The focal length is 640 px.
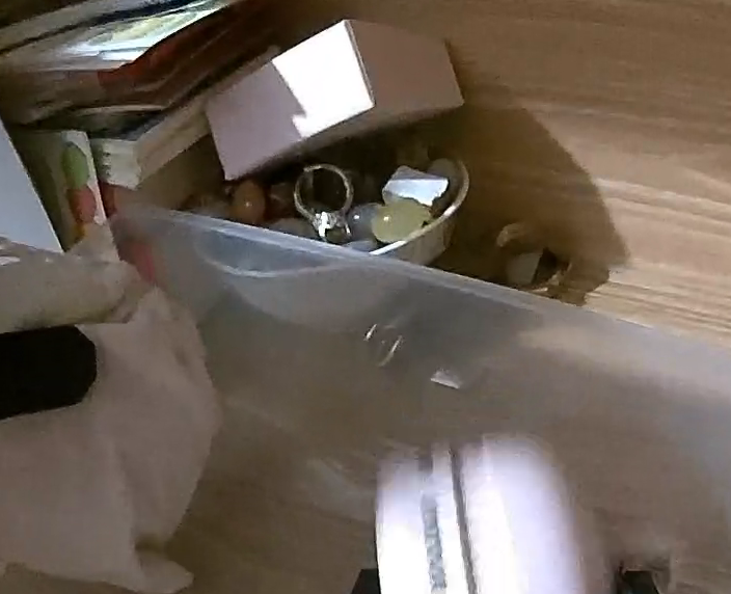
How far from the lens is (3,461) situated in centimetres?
13.3

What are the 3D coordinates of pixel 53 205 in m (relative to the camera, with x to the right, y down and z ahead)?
(-0.129, -0.043, 0.241)

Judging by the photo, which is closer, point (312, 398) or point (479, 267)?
point (312, 398)

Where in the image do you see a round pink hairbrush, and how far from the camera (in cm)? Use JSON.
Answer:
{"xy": [501, 512], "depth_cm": 9.3}

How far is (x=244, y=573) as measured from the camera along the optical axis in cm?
18.4

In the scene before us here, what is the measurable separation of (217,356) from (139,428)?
0.333 feet

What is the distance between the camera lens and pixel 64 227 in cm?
24.4

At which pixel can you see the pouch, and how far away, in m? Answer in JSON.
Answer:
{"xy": [96, 408], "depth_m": 0.150}

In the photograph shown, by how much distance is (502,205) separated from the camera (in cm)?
27.9

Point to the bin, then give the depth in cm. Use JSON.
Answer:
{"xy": [615, 335], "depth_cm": 13.5}

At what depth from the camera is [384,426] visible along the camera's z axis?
0.716 feet

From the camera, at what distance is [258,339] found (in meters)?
0.252

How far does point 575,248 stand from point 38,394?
222 mm

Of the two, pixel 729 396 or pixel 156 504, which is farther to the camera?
pixel 156 504

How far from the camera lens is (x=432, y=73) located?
9.39 inches

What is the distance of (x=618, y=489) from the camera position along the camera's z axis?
0.172 metres

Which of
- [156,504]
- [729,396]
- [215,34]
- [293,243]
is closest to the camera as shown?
[729,396]

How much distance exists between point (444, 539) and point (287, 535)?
0.112 meters

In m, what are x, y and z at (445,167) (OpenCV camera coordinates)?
(0.029, -0.050, 0.242)

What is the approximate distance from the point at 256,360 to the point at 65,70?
0.136 meters
